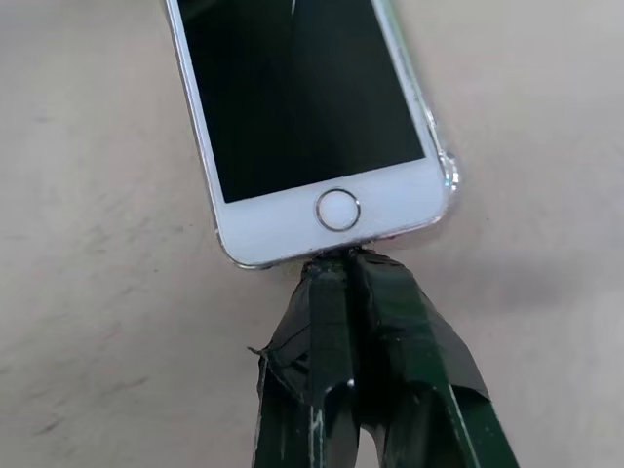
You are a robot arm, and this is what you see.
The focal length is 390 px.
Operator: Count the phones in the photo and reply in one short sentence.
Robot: There is one phone.
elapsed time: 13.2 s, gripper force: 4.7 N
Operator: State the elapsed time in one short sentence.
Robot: The elapsed time is 13.2 s.
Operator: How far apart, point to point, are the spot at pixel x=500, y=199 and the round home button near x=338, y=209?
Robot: 4.8cm
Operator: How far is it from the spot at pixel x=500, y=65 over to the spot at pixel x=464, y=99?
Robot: 1.6cm
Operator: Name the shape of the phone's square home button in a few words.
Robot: It's round, not square.
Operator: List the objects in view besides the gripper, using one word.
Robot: Phone
